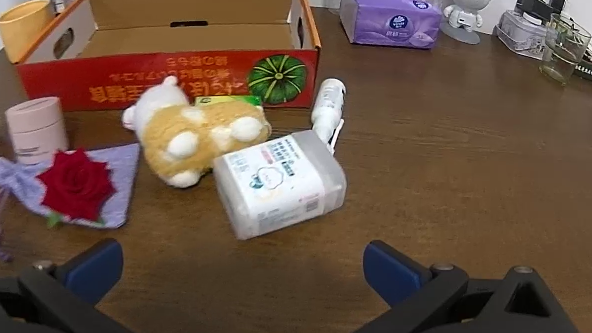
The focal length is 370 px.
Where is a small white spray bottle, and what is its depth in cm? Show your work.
Pixel: (328, 99)
Endpoints: (312, 108), (342, 118)
Apparent span = √((342 - 312)² + (118 - 108)²) = 32 px
Physical span ≈ 3.0 cm
Depth = focal length · physical span / apparent span = 370 · 3.0 / 32 = 34.7 cm
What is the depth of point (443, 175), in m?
0.316
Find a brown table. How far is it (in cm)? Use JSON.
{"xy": [442, 144], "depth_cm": 35.0}
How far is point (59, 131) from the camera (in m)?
0.320
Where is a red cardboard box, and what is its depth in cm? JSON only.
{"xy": [211, 74], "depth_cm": 36.1}
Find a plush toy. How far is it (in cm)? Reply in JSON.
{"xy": [193, 131], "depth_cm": 28.3}
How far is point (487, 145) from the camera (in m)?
0.347
